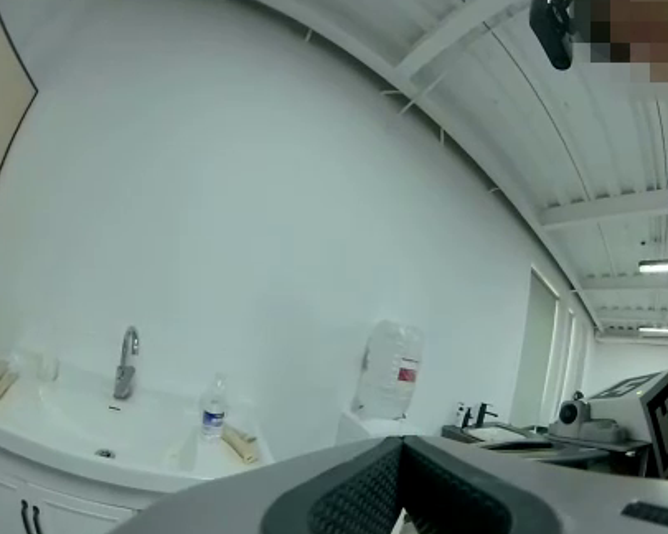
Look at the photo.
Can you estimate how far the point at column 366, row 213 is from the point at column 502, row 356? Give it in centimeters.
165 cm

Roughly how far is the point at column 385, row 187 from the point at column 612, row 332 in the actual scene? Give it in centimeters.
480 cm

What's the camera depth reading for the point at column 616, row 322? Give it in centimeters.
242 cm

ok so the point at column 523, row 234 and the point at column 502, row 356, which one is further away from the camera in this shot
the point at column 523, row 234

Depth to the point at column 612, row 332, please. Give it in centimeters.
251 cm

